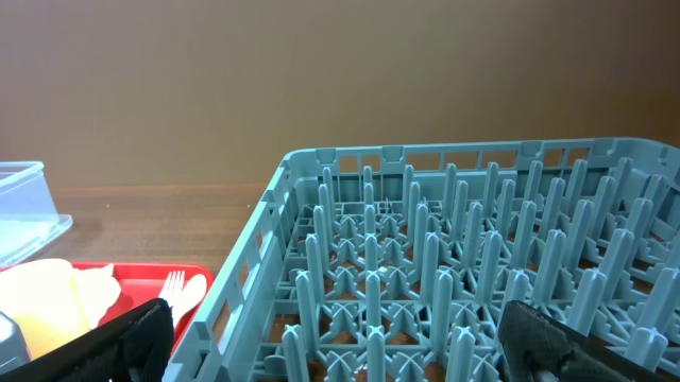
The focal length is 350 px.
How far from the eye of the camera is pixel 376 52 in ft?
1.761

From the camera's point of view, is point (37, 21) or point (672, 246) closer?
point (672, 246)

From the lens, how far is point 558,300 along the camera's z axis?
32.9 cm

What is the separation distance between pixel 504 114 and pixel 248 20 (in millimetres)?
435

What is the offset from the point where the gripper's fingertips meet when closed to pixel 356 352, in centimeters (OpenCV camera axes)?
(1.7, 10.2, 19.4)

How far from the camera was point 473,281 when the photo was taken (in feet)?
1.174

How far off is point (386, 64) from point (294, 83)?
151mm

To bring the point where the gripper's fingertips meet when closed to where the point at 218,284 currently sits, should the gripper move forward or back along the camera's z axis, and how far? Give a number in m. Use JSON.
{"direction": "forward", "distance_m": 0.145}

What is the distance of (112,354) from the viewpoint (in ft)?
0.230

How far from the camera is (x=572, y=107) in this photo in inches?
21.68

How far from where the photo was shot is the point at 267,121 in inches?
23.50

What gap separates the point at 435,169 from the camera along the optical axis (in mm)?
505

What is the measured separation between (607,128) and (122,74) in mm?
814

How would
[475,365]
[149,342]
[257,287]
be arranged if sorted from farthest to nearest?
[257,287] → [475,365] → [149,342]

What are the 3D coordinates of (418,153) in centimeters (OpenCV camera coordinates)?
(11.3, -5.1, 47.7)

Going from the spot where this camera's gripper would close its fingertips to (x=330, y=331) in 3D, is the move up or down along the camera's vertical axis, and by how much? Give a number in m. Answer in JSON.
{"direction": "down", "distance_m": 0.093}

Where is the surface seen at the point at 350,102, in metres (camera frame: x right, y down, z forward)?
(0.022, -0.146, 0.572)

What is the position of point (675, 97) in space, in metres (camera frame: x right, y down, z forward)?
(0.527, -0.145, 0.533)

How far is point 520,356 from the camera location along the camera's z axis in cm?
8.5

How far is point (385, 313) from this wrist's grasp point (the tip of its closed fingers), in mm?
246

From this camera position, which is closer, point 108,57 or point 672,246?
point 672,246

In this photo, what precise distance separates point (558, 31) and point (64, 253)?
2.554 ft

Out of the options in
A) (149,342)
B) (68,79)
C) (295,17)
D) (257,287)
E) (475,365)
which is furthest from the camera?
(68,79)

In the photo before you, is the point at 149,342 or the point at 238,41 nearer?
the point at 149,342

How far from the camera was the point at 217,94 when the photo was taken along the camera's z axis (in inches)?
22.98

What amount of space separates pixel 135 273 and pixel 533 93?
0.623 meters

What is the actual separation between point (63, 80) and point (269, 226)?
522 millimetres
